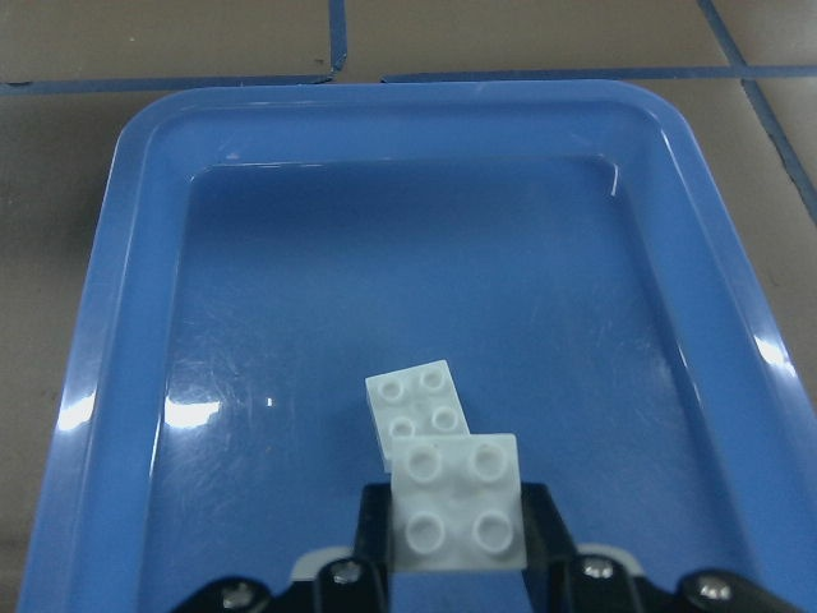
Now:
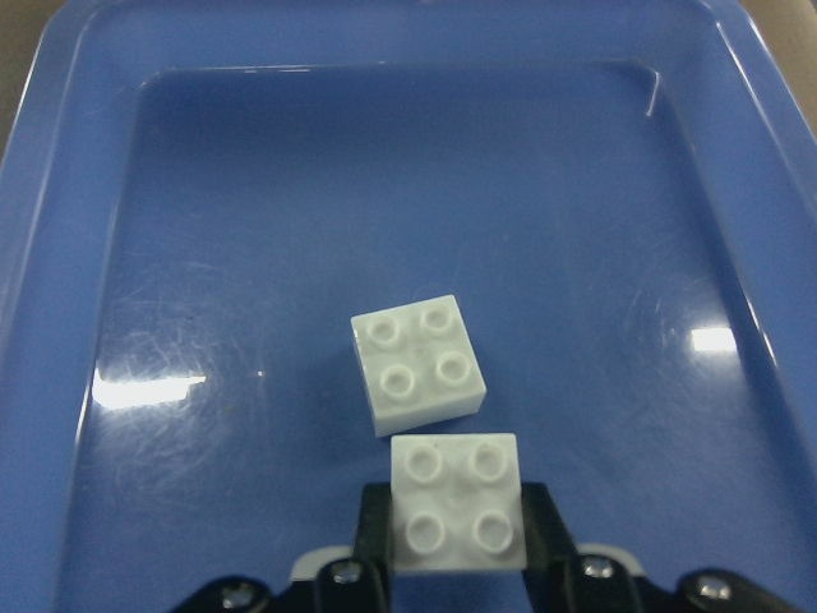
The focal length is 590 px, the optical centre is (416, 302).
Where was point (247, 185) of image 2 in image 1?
[278, 264]
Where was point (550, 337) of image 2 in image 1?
[524, 391]
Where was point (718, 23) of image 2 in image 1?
[662, 129]
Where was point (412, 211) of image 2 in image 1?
[413, 285]
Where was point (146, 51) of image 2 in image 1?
[195, 152]
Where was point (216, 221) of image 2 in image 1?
[254, 295]
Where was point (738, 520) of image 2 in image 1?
[669, 539]
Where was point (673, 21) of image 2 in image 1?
[627, 124]
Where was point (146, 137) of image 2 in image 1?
[195, 223]
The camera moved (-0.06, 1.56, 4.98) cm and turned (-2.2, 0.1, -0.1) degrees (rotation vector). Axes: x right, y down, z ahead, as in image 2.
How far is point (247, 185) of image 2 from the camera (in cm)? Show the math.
Match in image 1: (278, 264)
Lens distortion: small
Without the rotation = (278, 264) rotated by (2.2, -0.1, 0.1) degrees = (277, 241)
Parallax in y = 241 - 185 = 56 px
Pixels from centre = 241 - 302 = -61 px
Depth = (focal length * move down - pixels from centre * move ahead) / parallax = (590 * 1.56 - (-61) * 4.98) / 56 = (920.4 - (-303.78)) / 56 = 1224.18 / 56 = 21.9 cm
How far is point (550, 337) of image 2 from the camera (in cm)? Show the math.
Match in image 1: (524, 391)
Lens distortion: small
Without the rotation = (524, 391) rotated by (2.2, -0.1, 0.1) degrees = (522, 368)
Parallax in y = 368 - 337 = 31 px
Pixels from centre = 368 - 302 = 66 px
Depth = (focal length * move down - pixels from centre * move ahead) / parallax = (590 * 1.56 - 66 * 4.98) / 31 = (920.4 - 328.68) / 31 = 591.72 / 31 = 19.1 cm
